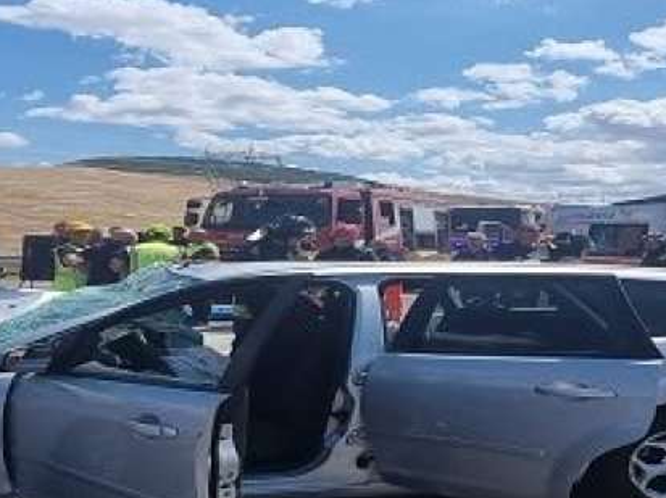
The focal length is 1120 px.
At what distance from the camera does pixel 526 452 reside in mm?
5079

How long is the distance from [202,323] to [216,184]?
17.0 meters

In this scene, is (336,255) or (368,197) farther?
(368,197)

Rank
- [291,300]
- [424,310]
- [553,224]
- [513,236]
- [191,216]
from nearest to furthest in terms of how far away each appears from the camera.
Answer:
[291,300]
[424,310]
[191,216]
[553,224]
[513,236]

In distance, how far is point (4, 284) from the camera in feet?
77.6

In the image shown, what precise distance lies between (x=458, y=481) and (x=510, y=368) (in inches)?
22.7

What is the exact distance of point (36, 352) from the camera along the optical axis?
15.2ft

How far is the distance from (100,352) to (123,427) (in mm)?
613

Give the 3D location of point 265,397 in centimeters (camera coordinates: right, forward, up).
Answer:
(-31, 515, -68)

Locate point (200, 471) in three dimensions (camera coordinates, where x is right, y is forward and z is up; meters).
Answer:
(-0.43, 3.68, -0.73)

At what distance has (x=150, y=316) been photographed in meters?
4.88

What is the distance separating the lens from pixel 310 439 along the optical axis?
5.08 meters

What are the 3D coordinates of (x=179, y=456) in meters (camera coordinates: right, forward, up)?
(-0.51, 3.77, -0.70)

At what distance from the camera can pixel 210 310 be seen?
5.15 m

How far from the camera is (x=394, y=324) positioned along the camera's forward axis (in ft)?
17.3

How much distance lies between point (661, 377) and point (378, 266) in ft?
4.89

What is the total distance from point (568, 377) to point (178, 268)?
75.4 inches

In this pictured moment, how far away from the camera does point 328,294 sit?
5.32 m

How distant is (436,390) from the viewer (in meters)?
5.11

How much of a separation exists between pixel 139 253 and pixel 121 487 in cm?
572

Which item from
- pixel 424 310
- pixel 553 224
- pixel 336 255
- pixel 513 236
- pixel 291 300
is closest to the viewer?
pixel 291 300

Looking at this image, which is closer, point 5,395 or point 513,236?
point 5,395

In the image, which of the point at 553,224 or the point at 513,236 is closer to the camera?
the point at 553,224
